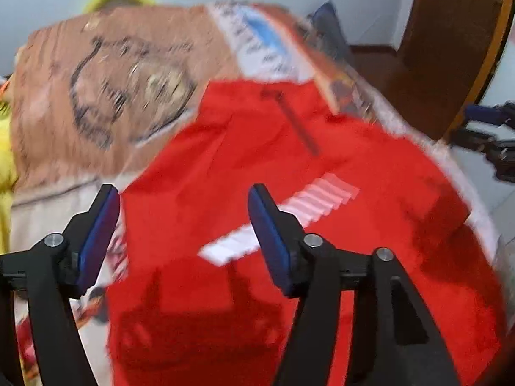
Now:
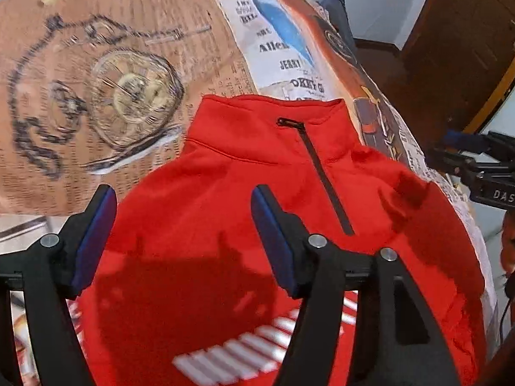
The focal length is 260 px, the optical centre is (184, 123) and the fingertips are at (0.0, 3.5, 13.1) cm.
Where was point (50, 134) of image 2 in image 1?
[100, 117]
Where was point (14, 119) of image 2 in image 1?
[72, 108]
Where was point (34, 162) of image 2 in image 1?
[88, 138]
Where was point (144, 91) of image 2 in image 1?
[167, 86]
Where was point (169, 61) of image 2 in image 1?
[183, 65]
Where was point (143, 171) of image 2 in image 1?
[170, 138]
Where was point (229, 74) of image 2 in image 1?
[227, 71]
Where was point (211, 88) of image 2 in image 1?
[214, 78]
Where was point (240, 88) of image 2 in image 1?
[234, 78]
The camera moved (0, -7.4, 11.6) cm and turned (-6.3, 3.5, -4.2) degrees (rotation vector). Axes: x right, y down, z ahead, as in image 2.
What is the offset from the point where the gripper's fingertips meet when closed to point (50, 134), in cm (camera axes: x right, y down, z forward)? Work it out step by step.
Match in image 1: (100, 117)
Lens distortion: large, but it has little effect on this depth
Without the rotation = (100, 117) rotated by (6.3, -3.5, 4.2) degrees = (83, 81)
Disparity in y = 81 - 134 = -53 px
Pixels from centre = 81 - 123 = -42 px
Depth = (focal length * move down - pixels from centre * move ahead) / disparity = (260 * (-7.4) - (-42) * 11.6) / (-53) = (-1924 - (-487.2)) / (-53) = -1436.8 / (-53) = 27.1 cm
Right of the camera ≈ -15.4 cm
Down from the camera ≈ 1.2 cm
From the fingertips = (right, down, depth) - fingertips = (-15.4, 1.2, 27.1) - (0.0, 3.5, 13.1) = (-15.4, -2.3, 14.0) cm
Between the fingers? no
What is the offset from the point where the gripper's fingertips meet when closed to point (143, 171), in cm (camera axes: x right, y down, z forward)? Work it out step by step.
Match in image 1: (170, 138)
Lens distortion: small
Without the rotation = (170, 138) rotated by (6.3, -3.5, 4.2) degrees = (154, 108)
Disparity in y = 108 - 171 = -63 px
Pixels from centre = 108 - 123 = -15 px
Depth = (focal length * move down - pixels from centre * move ahead) / disparity = (260 * (-7.4) - (-15) * 11.6) / (-63) = (-1924 - (-174)) / (-63) = -1750 / (-63) = 27.8 cm
Right of the camera = (x - centre x) * depth / focal length = (143 - 184) * 27.8 / 260 = -4.4 cm
Down from the camera = (y - centre y) * depth / focal length = (171 - 123) * 27.8 / 260 = 5.1 cm
From the fingertips = (right, down, depth) - fingertips = (-4.4, 5.1, 27.8) - (0.0, 3.5, 13.1) = (-4.4, 1.6, 14.7) cm
Between the fingers? no
